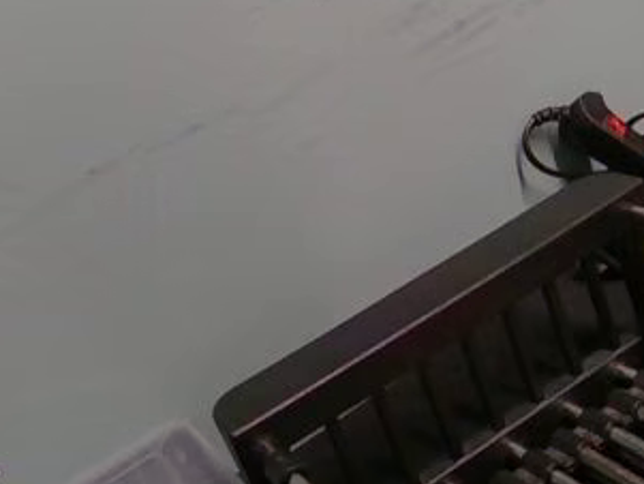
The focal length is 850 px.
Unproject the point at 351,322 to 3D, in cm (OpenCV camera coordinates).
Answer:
(1.4, 3.9, 43.6)

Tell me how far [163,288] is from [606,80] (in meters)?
0.31

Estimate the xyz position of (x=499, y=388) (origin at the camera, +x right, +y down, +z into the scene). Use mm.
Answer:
(86, 71, 438)

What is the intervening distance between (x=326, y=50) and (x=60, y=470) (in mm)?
264

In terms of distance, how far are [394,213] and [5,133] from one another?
8.79 inches

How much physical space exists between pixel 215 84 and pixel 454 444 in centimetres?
21.0

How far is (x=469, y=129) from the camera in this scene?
50.3 cm

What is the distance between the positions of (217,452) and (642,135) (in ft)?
1.02

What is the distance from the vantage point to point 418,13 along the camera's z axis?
1.507 feet

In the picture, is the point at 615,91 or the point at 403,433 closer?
the point at 403,433

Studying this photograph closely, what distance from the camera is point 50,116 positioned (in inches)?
15.10

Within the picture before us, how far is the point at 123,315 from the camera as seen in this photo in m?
0.44

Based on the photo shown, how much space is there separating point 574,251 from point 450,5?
149 millimetres

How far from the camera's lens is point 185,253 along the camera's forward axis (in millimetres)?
439

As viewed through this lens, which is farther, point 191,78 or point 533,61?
point 533,61

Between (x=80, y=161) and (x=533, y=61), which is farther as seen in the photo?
(x=533, y=61)

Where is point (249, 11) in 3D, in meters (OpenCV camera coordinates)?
(-0.036, -0.113, 0.408)

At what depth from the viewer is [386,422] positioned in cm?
41.9

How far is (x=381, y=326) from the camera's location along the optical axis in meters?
0.41

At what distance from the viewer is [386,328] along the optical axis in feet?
1.33

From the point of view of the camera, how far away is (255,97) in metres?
0.43
